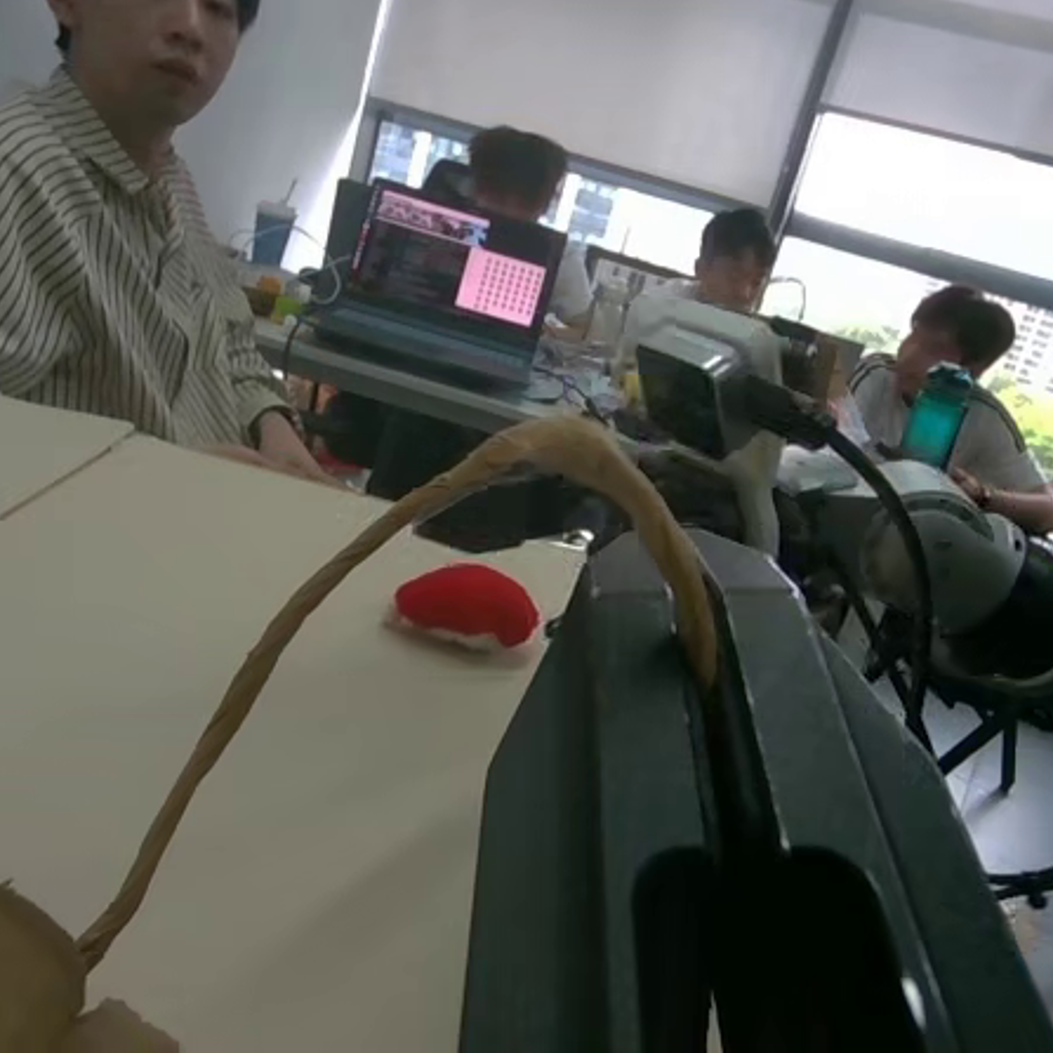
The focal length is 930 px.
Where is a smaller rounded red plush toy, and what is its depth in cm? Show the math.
Position in the image: (465, 601)
Edge pixels: (393, 591), (540, 616)
Apparent size = sqrt((540 - 393)^2 + (616 - 591)^2) = 149 px
Physical size: about 8.6 cm
Distance from the camera = focal length * physical size / apparent size = 930 * 8.6 / 149 = 53.7 cm
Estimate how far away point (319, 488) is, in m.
0.795
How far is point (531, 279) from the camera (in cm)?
120.6
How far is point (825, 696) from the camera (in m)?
0.066
